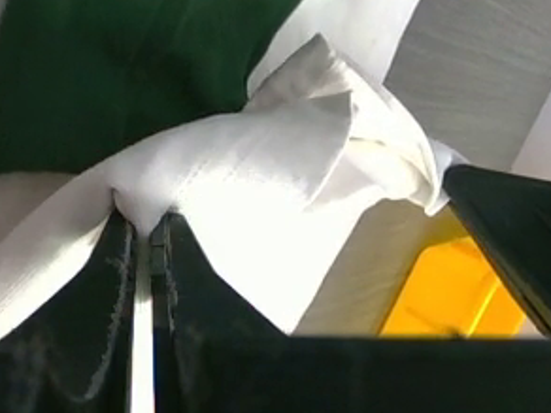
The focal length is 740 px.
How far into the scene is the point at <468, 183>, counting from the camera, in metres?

about 0.32 m

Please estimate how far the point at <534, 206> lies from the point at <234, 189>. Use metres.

about 0.19 m

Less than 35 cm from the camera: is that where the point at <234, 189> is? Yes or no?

yes

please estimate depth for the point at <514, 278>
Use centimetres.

about 32 cm

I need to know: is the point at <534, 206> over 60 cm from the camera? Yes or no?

no

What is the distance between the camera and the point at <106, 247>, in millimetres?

about 114 mm

